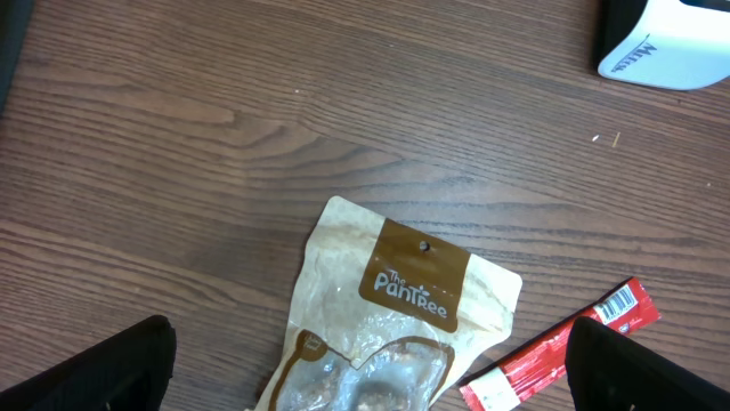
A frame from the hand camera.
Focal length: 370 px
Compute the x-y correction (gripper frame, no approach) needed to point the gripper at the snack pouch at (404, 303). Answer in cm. The sideways and vertical offset from the gripper's axis to the snack pouch at (404, 303) is 2.5 centimeters to the right and 9.1 centimeters down.
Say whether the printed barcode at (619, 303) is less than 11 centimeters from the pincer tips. no
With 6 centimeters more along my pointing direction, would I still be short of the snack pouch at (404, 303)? yes
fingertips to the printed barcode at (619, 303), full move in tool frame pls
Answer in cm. You'd move 19.0 centimeters to the right, 11.3 centimeters down and 14.5 centimeters forward.
